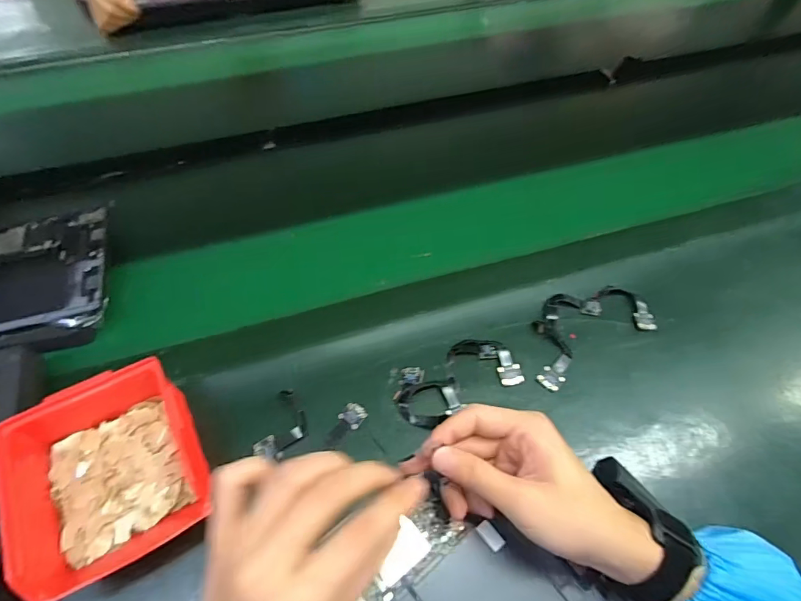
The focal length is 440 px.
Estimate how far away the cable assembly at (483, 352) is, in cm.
43.9
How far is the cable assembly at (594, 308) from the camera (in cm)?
46.4
